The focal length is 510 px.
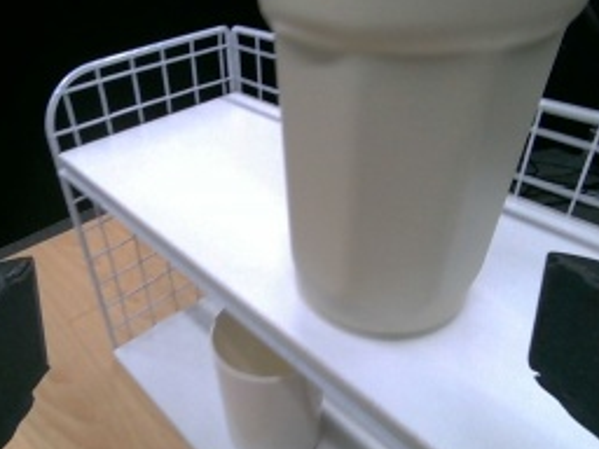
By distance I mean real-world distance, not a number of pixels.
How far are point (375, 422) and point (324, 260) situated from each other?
56 mm

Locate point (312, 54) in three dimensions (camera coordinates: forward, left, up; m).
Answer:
(0.138, -0.003, 0.045)

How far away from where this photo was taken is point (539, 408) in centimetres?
16.6

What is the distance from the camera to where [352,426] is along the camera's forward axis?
0.37 m

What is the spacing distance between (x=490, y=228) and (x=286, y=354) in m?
0.09

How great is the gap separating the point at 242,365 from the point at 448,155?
0.796 ft

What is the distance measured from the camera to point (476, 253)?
17.8cm

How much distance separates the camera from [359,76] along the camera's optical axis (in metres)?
0.13

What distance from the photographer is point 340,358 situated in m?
0.18

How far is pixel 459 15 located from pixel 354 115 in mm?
34

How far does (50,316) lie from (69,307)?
2.0 cm

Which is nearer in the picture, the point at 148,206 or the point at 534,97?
the point at 534,97

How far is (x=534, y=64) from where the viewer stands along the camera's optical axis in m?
0.14

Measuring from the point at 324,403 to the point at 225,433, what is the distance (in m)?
0.08

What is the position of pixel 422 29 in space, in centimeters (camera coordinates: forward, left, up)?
(12.1, -2.8, 4.5)

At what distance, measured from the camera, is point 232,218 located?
10.01 inches

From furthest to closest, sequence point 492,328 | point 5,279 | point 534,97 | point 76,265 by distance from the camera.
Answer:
1. point 76,265
2. point 492,328
3. point 534,97
4. point 5,279

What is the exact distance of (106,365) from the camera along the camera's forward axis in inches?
16.85

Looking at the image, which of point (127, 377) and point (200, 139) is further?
point (127, 377)

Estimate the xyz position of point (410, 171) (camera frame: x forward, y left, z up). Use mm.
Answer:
(146, -30, 15)

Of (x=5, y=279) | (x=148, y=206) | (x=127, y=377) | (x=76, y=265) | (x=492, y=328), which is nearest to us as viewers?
(x=5, y=279)

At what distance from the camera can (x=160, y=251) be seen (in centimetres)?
25.2

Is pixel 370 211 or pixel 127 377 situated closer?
pixel 370 211
